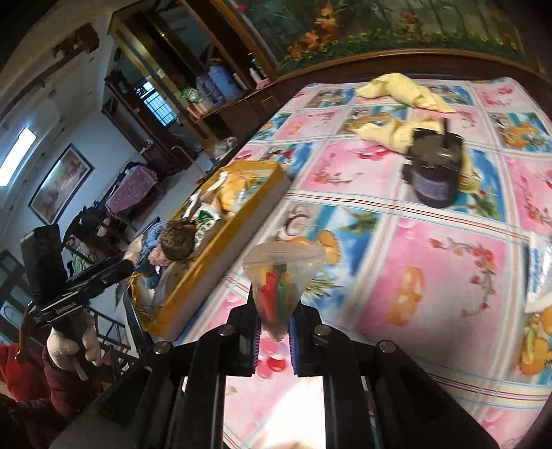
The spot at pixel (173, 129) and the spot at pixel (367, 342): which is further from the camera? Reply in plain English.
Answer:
The spot at pixel (173, 129) is farther.
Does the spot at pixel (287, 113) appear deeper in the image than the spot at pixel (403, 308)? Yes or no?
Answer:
yes
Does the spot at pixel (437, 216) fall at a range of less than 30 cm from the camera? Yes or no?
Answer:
yes
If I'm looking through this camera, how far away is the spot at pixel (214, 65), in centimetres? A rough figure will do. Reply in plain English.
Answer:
130 cm from the camera.
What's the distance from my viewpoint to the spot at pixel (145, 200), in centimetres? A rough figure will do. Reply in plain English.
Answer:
I'd estimate 351 cm.
